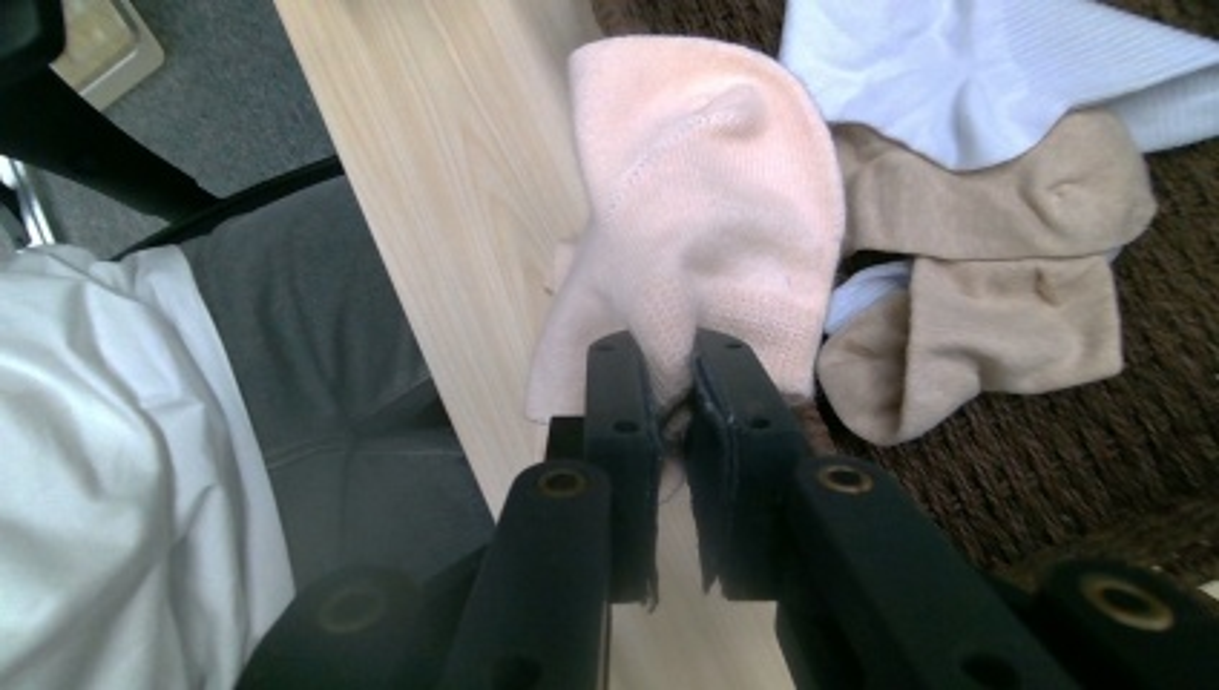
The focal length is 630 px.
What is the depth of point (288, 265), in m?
0.426
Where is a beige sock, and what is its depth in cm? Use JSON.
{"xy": [1001, 326], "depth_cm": 24.9}
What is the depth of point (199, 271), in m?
0.435
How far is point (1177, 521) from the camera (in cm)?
24.1
